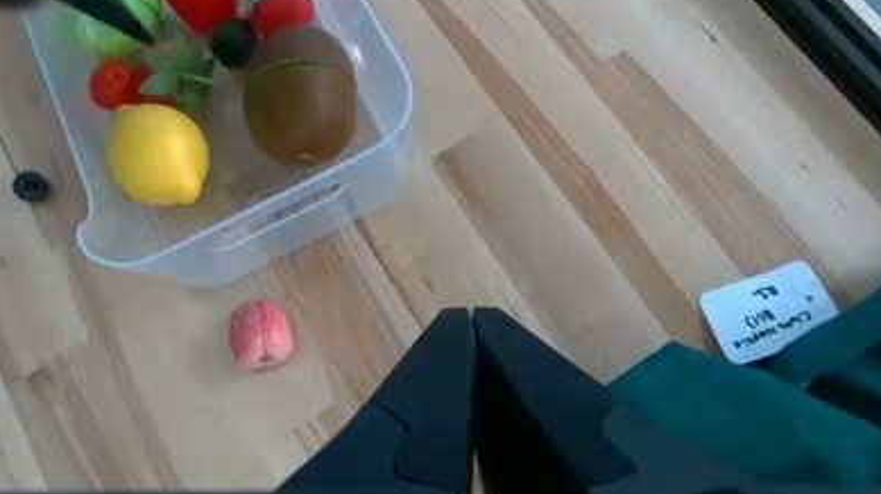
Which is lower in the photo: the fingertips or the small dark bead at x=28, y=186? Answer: the fingertips
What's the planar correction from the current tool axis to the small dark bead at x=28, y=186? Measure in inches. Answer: left by 8.0 inches, down by 2.5 inches
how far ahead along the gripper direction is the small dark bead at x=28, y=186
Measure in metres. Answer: 0.262 metres
